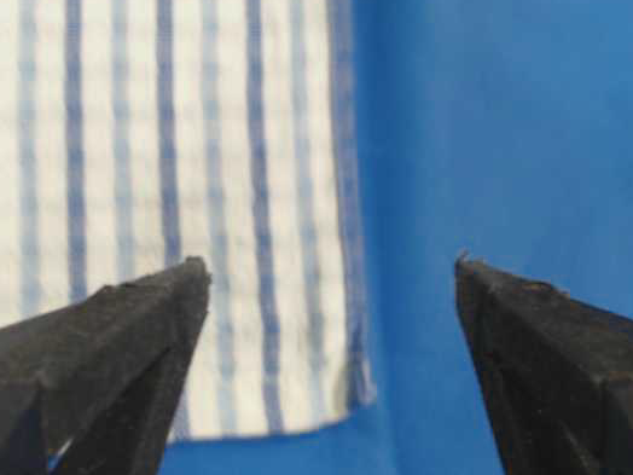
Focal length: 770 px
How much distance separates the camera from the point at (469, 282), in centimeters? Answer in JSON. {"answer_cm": 15}
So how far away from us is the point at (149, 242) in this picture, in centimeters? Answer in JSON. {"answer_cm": 22}
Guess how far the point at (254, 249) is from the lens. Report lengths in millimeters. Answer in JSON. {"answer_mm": 234}
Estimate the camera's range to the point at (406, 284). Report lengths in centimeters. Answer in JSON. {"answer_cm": 24}
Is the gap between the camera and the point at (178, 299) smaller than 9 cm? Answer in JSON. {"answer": false}
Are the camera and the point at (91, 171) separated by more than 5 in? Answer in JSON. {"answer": true}
